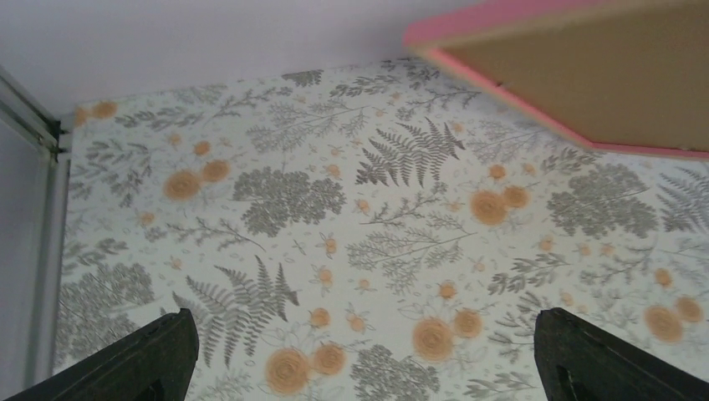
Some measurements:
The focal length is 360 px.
Question: Estimate the camera's range to the spot at pixel <671, 139>. Reply in plain English.
Answer: Roughly 39.9 centimetres.

Question: What's the camera depth reading for the spot at pixel <533, 65>? Reply in plain English.
Answer: 30.0 centimetres from the camera.

Question: From the camera's point of view, how much farther is the spot at pixel <526, 226> than the spot at pixel <111, 285>? Reply in plain English.
Answer: Approximately 7.0 centimetres.

Question: distance from camera to the spot at pixel <166, 182>? Reply in plain English.
Answer: Depth: 41.9 centimetres.

Question: How much distance lies between the spot at pixel <671, 139> and the spot at pixel <166, 182>, point to point? Reply in plain English.
Answer: Around 57.5 centimetres.

Question: Which one is closer up, the spot at pixel <211, 68> or the spot at pixel <552, 286>? Reply in plain English.
Answer: It's the spot at pixel <552, 286>.

Question: What's the spatial distance between the spot at pixel <526, 226> and the spot at pixel <552, 286>? Reply in plain English.
Answer: Straight line: 7.3 centimetres.

